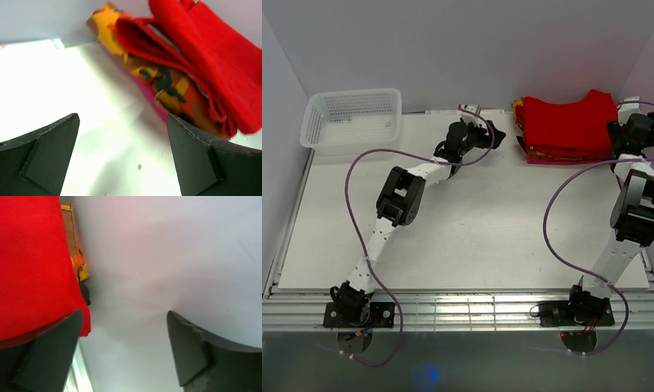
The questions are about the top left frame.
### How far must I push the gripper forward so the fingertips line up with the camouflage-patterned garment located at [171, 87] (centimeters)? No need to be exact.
6 cm

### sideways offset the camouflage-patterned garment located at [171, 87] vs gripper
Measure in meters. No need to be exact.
right: 0.06 m

